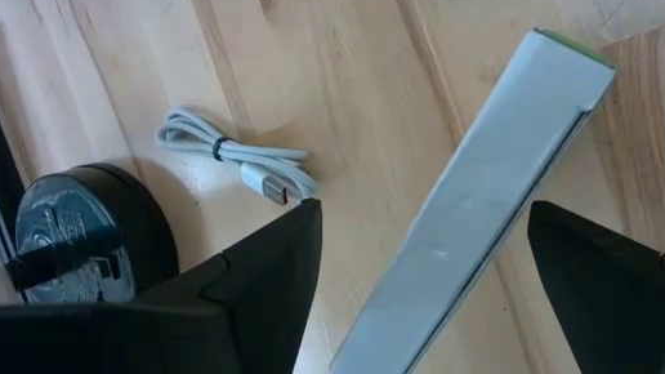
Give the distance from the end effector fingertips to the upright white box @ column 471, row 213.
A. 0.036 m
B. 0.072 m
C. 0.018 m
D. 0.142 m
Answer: A. 0.036 m
